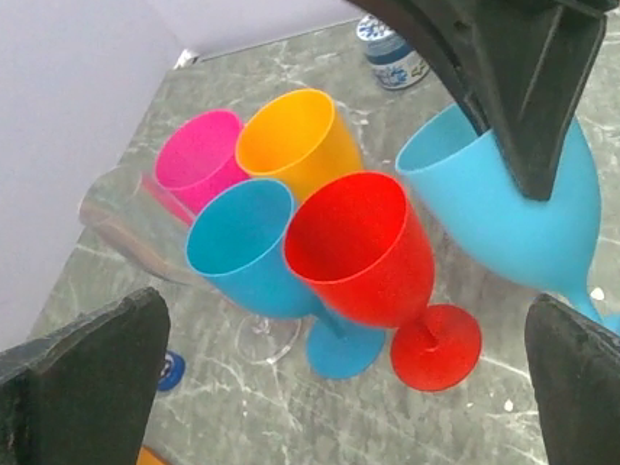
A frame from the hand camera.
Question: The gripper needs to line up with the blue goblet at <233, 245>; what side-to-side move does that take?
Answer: 3.8 in left

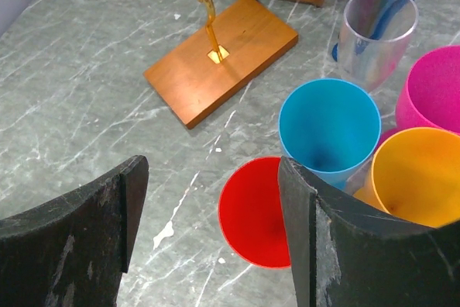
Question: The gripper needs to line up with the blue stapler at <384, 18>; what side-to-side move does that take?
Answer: 5.5 in right

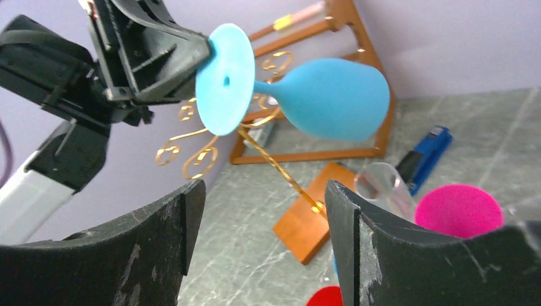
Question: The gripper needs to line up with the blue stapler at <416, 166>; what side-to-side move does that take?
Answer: 10.0 in right

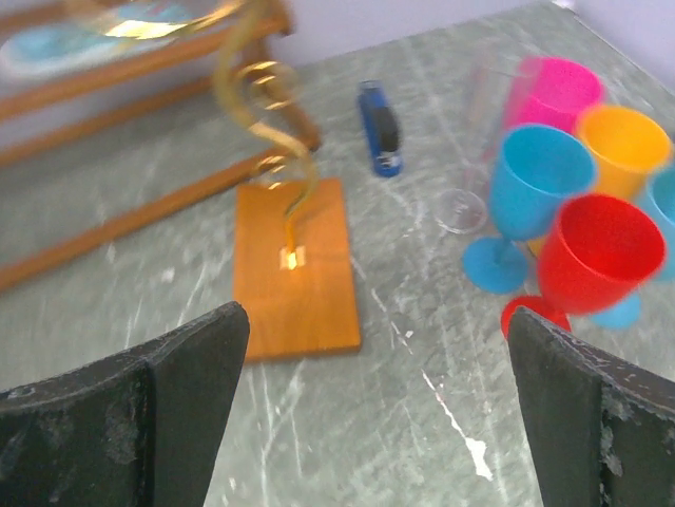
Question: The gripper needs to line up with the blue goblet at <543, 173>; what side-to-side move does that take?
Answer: 5.7 in right

